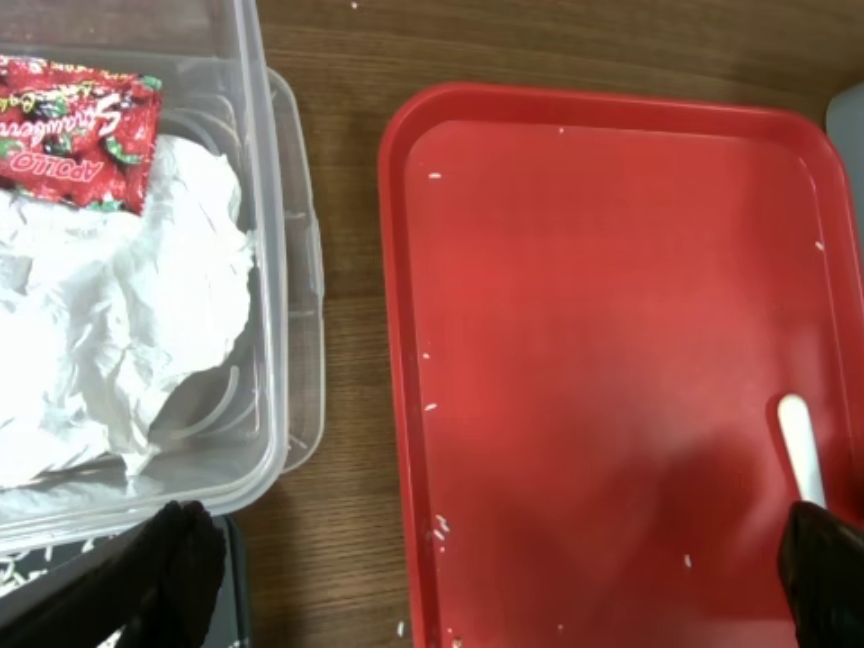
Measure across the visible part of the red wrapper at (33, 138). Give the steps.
True size ≈ 5.2 cm
Opposite edges: (25, 192), (47, 61)
Apparent size = sqrt((47 - 25)^2 + (192 - 61)^2) = 133 px
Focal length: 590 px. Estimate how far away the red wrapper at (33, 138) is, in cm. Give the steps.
Distance = focal length * true size / apparent size = 590 * 5.2 / 133 = 23.1 cm
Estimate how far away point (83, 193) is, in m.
0.223
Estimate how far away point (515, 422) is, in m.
0.296
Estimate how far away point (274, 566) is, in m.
0.256
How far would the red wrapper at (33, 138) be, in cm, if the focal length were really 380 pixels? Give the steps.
Distance = focal length * true size / apparent size = 380 * 5.2 / 133 = 14.9 cm
